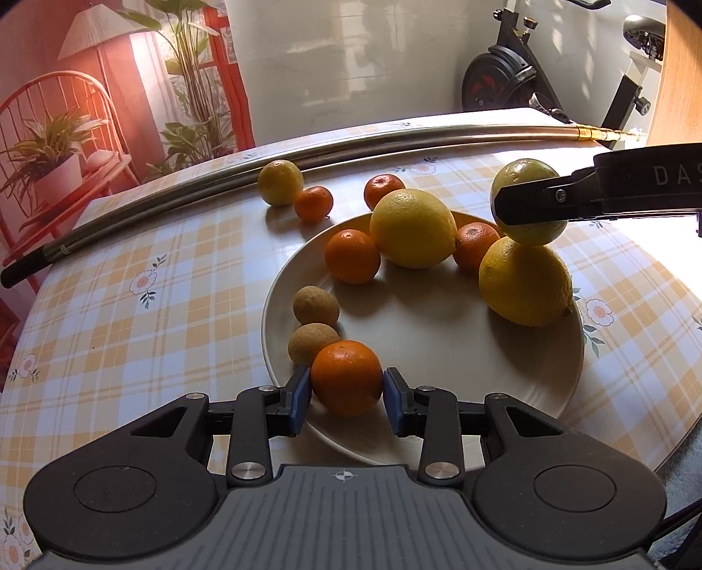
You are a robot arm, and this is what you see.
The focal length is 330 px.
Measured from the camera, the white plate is 0.203 meters away.
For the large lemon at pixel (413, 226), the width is 0.059 meters.
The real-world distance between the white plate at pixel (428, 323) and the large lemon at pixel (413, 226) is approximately 0.063 meters.
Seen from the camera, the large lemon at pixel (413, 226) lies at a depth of 0.204 meters.
